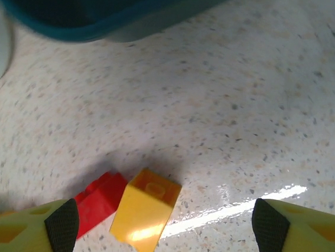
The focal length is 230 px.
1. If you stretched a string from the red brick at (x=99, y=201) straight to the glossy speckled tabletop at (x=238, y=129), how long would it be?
4.0 inches
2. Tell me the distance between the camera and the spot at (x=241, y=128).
5.9 inches
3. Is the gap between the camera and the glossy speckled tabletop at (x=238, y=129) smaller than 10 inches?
yes
